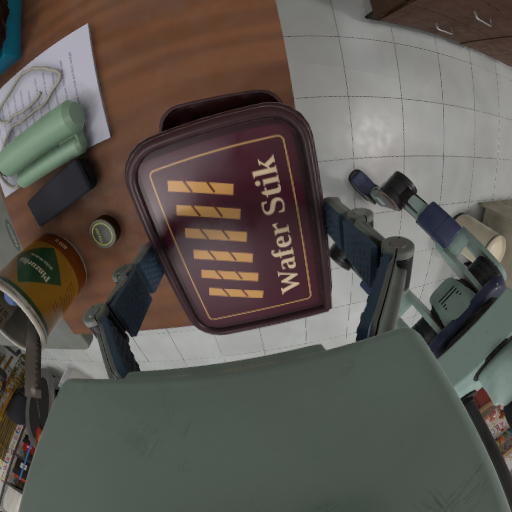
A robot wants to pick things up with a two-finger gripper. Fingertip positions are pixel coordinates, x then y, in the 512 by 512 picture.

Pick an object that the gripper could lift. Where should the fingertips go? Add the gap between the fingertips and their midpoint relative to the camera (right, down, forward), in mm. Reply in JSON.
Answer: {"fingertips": [[52, 175], [74, 208]], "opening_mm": 76, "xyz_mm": [-327, -109, 324]}

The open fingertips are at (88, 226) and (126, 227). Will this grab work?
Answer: Yes

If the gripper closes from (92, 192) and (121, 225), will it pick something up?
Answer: No

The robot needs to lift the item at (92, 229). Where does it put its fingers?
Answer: [[93, 213], [121, 246]]

